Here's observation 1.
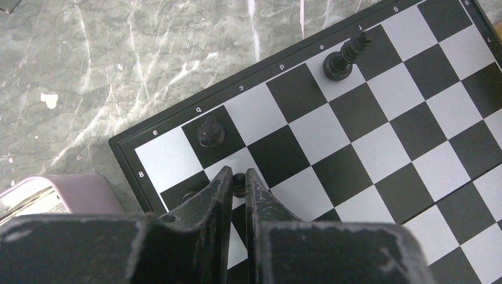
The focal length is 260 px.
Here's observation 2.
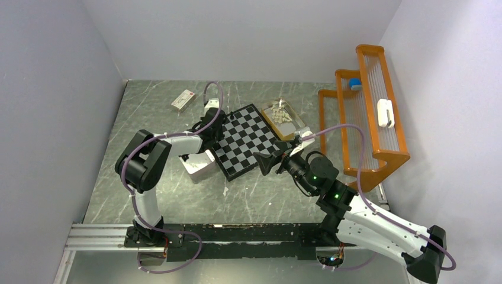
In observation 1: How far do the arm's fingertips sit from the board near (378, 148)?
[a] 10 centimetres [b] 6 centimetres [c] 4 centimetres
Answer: [a]
